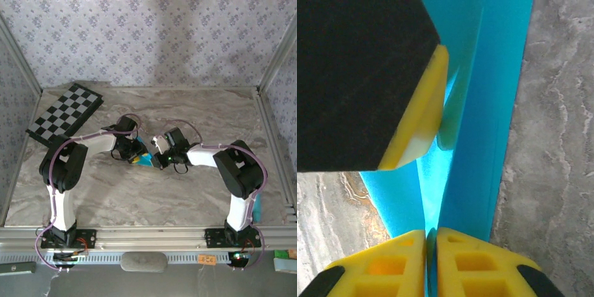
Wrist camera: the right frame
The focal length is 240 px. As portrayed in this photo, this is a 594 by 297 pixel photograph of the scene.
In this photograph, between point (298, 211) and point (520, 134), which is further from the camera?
point (298, 211)

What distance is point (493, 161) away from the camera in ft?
0.326

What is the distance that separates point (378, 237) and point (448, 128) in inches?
2.38

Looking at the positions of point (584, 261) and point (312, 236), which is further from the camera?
point (312, 236)

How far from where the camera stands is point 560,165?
9.3 centimetres

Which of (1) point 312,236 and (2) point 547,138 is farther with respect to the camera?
(1) point 312,236

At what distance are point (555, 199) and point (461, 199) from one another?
1.38 inches

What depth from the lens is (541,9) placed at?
0.348 feet

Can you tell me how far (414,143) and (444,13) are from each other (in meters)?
0.084

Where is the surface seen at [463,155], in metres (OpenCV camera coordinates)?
(0.007, 0.003, 0.102)

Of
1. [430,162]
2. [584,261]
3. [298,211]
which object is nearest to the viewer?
[584,261]

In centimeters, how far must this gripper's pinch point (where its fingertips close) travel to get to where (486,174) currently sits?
3.4

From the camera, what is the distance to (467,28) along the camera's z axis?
112 millimetres

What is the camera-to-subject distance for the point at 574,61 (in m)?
0.098

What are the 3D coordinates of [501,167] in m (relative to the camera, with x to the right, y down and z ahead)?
(0.022, 0.008, 0.099)

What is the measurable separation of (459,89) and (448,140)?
24 millimetres

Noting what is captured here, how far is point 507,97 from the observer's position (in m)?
0.102

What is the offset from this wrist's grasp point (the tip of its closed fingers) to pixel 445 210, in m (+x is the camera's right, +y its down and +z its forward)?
(0.006, -0.010, 0.008)

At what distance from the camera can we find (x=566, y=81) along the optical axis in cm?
9.7

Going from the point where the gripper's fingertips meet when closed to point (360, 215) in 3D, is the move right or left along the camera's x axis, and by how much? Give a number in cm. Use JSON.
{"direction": "left", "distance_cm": 3.6}

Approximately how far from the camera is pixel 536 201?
0.305 ft

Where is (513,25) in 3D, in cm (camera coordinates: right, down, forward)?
(3.0, -5.3, 10.7)

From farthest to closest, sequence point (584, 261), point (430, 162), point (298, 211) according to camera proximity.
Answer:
1. point (298, 211)
2. point (430, 162)
3. point (584, 261)

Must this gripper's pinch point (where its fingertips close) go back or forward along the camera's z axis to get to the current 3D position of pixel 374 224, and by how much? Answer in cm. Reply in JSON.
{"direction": "forward", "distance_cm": 2.0}

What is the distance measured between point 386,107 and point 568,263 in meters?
0.081

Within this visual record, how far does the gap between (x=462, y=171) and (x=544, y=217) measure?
0.115ft

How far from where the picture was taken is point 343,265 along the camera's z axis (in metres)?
0.063
